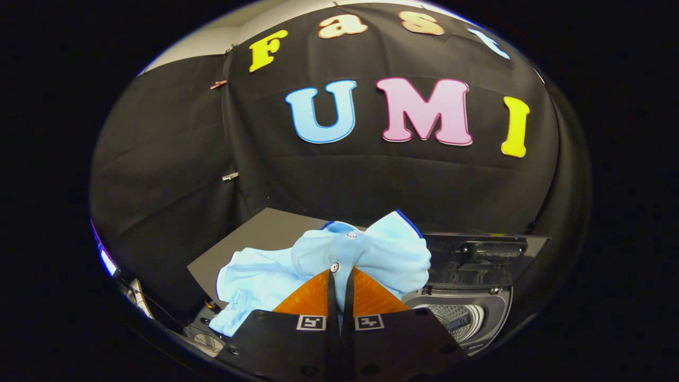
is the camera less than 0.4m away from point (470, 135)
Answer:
No
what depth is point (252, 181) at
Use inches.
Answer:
From the viewpoint of this photo, point (252, 181) is 39.8in away.
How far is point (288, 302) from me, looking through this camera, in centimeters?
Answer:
Point (288, 302) is at a depth of 8.4cm.
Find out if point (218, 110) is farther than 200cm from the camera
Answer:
No
